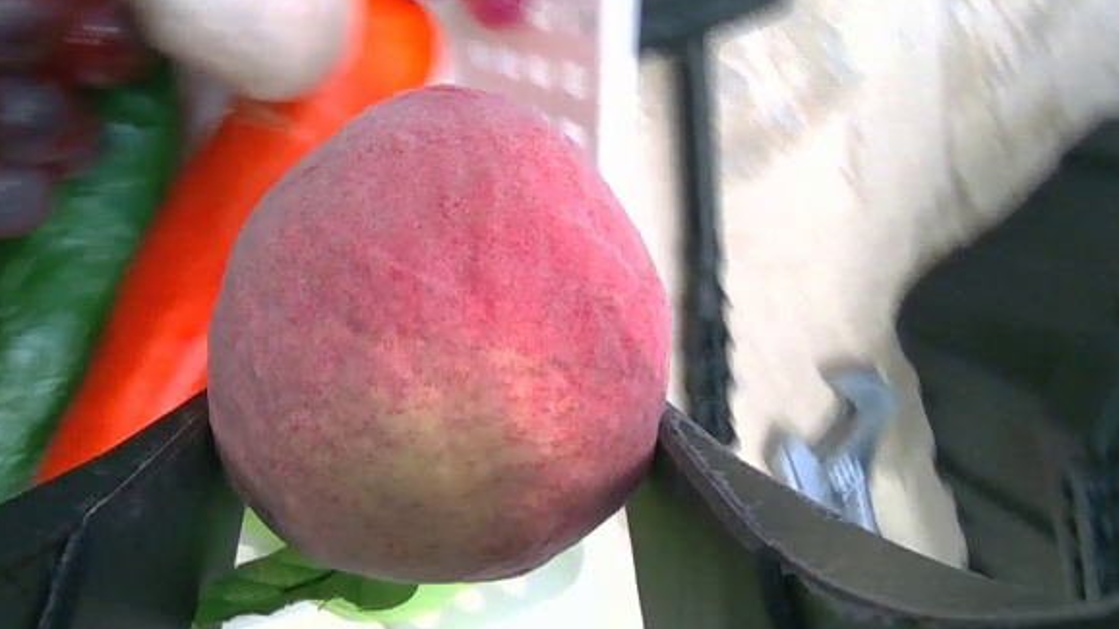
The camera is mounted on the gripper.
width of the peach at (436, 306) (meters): 0.063
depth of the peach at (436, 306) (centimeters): 10.0
